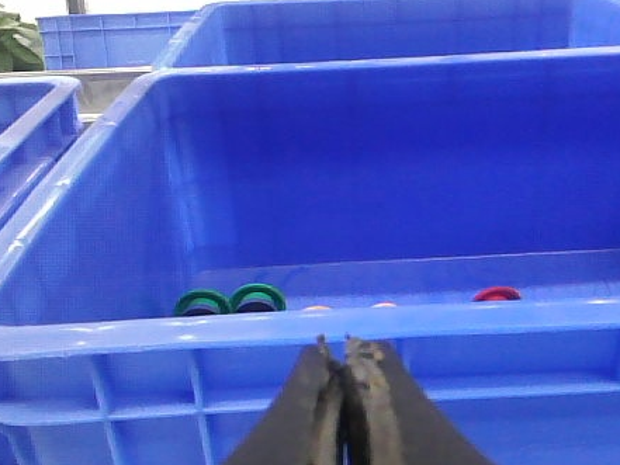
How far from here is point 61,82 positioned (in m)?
0.48

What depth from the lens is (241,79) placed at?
18.97 inches

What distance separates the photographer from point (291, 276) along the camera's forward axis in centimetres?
53.7

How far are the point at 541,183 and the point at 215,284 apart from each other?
260 millimetres

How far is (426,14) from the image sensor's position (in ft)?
2.57

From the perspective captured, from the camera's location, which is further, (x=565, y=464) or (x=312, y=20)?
(x=312, y=20)

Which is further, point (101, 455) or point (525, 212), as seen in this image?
point (525, 212)

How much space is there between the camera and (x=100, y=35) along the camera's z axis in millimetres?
1517

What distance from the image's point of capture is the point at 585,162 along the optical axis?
1.666 feet

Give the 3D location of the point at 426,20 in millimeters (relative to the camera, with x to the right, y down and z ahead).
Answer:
(134, -243, 785)

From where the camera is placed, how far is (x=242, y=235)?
538 millimetres

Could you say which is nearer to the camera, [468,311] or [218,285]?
[468,311]

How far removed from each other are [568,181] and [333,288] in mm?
195

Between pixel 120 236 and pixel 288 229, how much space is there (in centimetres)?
18.4

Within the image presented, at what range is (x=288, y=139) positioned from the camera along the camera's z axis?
19.75 inches

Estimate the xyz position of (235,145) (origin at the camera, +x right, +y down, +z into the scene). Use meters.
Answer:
(-0.054, -0.063, 0.504)

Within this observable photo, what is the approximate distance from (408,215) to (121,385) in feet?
1.14
